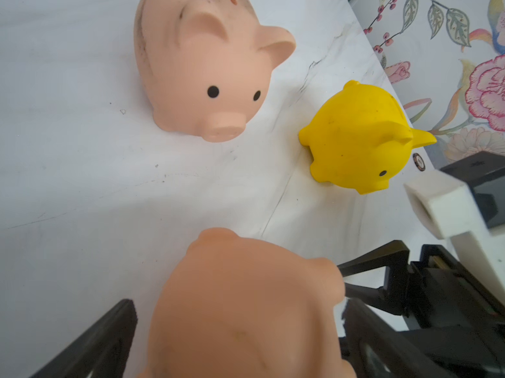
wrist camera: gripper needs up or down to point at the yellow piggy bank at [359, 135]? Up
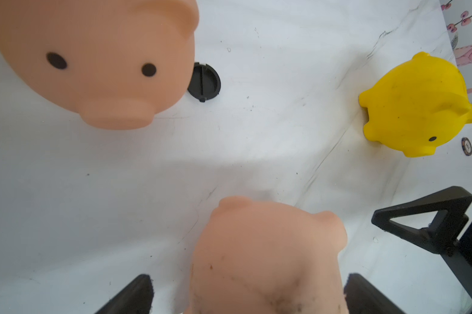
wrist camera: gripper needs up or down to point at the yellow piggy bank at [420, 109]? Up
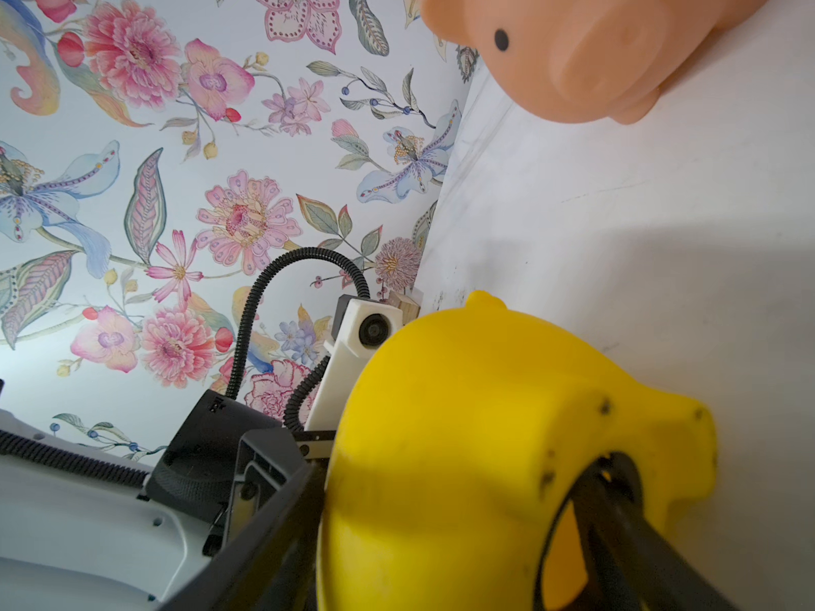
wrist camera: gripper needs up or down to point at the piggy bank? Up
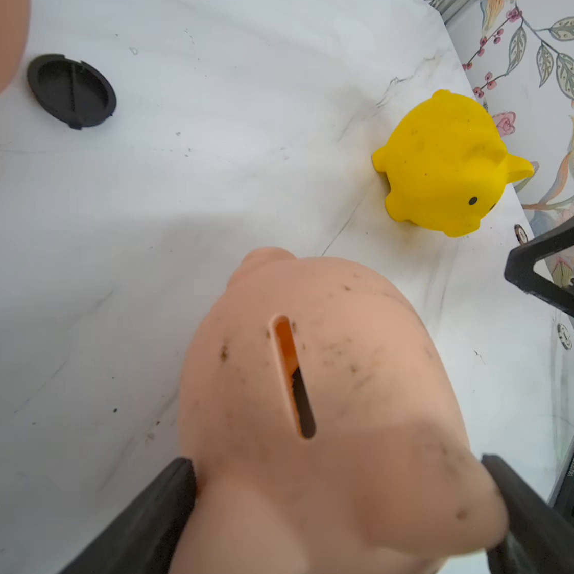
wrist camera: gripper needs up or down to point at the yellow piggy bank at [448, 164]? Up
